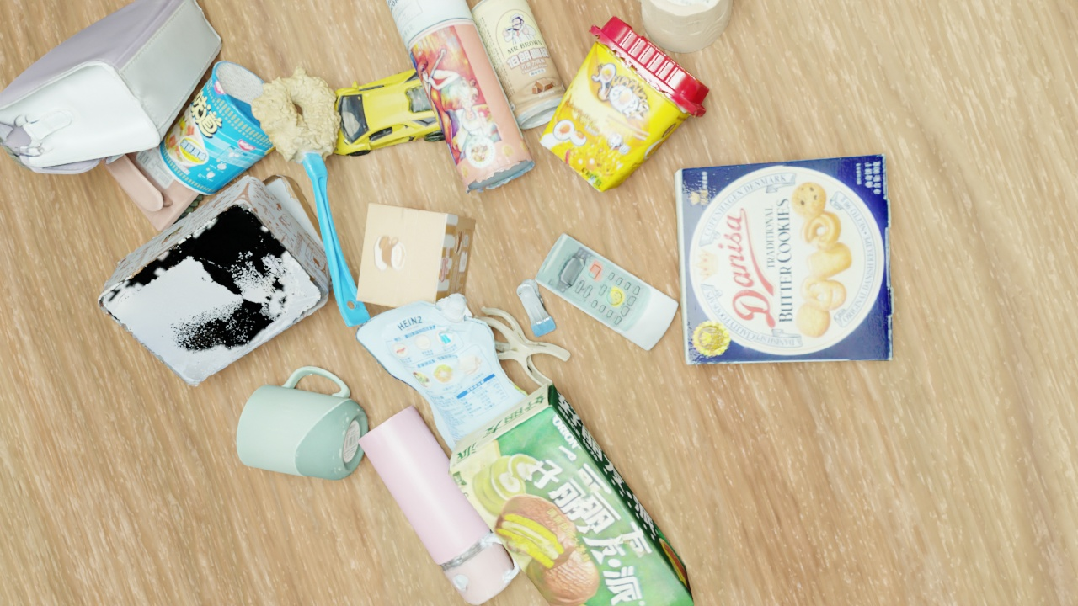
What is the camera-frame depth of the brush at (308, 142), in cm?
74.1
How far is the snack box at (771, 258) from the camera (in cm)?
70.1
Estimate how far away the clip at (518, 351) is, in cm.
75.0
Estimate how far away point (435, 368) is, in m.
0.701
